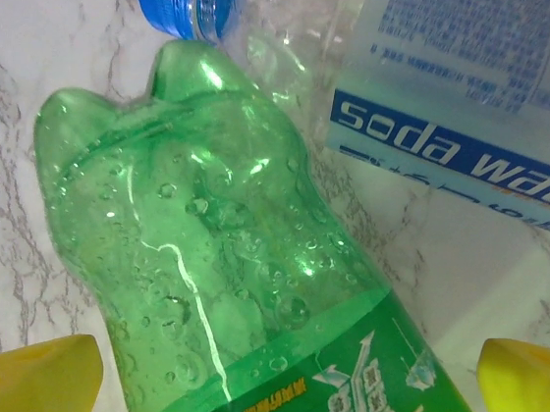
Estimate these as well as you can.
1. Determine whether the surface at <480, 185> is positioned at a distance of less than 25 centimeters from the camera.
Yes
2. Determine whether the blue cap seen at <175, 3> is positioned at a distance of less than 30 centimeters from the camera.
Yes
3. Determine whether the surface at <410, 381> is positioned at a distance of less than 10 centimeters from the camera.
Yes
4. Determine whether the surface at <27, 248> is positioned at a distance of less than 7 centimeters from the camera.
No
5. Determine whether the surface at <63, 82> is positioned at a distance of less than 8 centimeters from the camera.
No
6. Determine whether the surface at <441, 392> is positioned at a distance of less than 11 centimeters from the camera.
Yes
